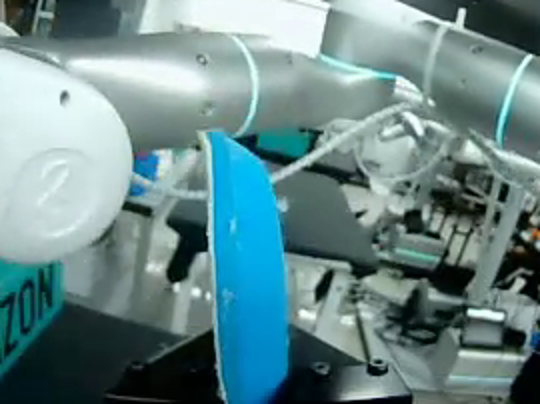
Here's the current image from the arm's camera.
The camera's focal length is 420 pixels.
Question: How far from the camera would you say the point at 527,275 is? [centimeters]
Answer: 210.4 centimeters.

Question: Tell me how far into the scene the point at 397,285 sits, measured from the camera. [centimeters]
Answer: 307.3 centimeters.

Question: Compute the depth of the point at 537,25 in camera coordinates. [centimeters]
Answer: 385.8 centimeters.

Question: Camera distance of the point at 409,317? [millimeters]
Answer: 2255 millimeters.

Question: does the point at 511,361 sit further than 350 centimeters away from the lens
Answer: No.

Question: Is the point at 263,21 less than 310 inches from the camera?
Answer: Yes.

